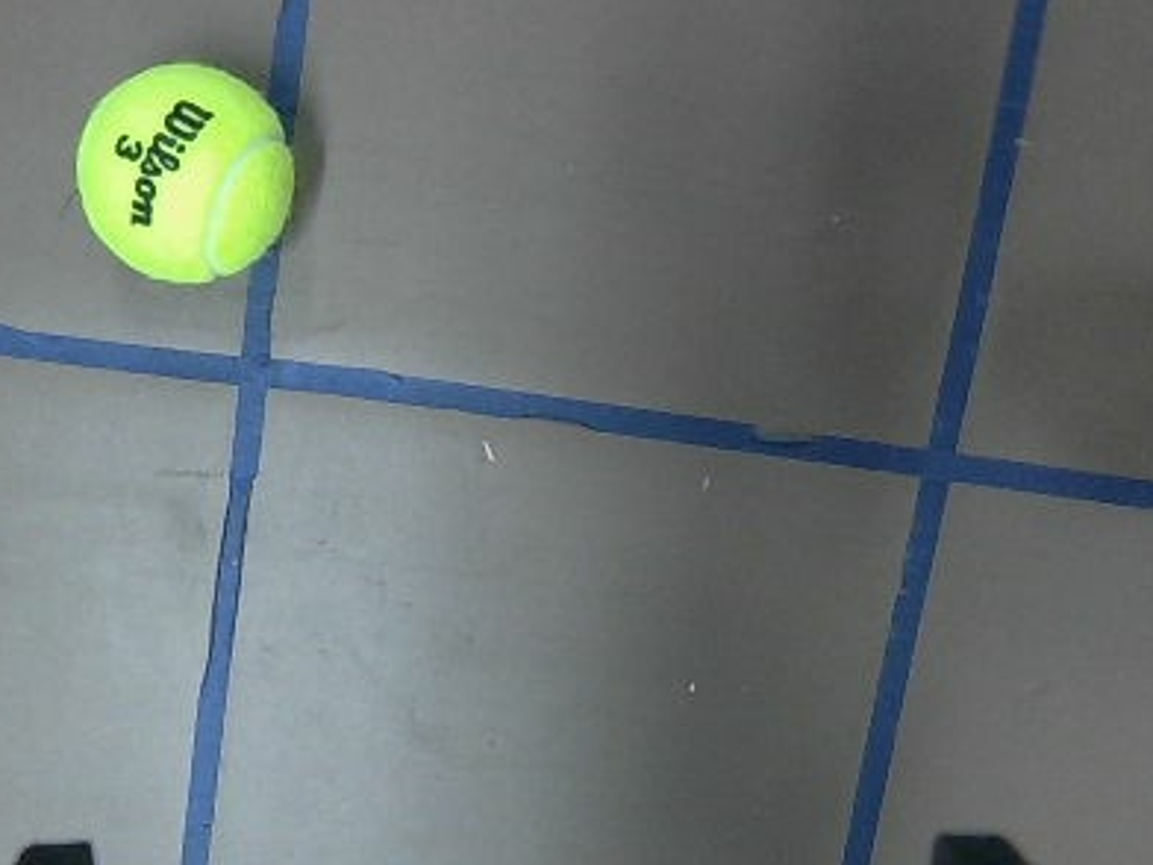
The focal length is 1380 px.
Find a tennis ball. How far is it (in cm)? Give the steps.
Position in the image: (183, 157)
Opposite edges: (185, 63), (185, 280)
Size in pixels = 280 - 63 = 217 px
Actual size: about 6.5 cm
Depth = focal length * actual size / size in pixels = 1380 * 6.5 / 217 = 41.3 cm
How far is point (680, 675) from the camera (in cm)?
48.8
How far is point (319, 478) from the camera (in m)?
0.482
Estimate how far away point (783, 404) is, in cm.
47.0
